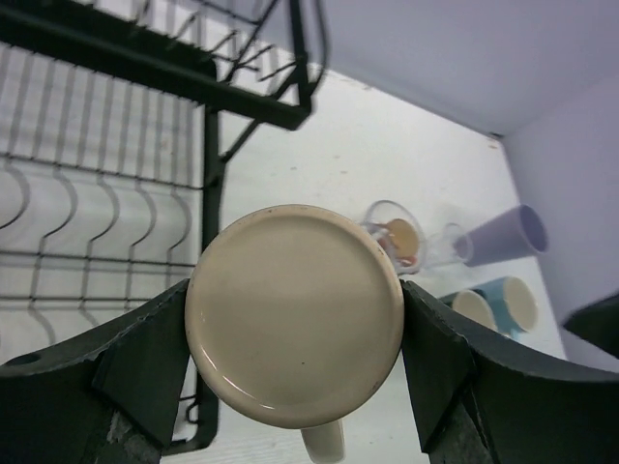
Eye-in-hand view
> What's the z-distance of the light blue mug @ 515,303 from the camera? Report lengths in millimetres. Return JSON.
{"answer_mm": 539}
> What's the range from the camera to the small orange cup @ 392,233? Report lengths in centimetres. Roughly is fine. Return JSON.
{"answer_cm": 52}
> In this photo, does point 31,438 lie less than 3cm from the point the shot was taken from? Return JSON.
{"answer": false}
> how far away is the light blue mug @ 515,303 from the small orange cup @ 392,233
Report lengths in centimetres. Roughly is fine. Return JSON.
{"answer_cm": 21}
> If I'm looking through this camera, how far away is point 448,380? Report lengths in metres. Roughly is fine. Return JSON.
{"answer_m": 0.10}
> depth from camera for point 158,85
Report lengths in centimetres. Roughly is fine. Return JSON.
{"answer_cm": 21}
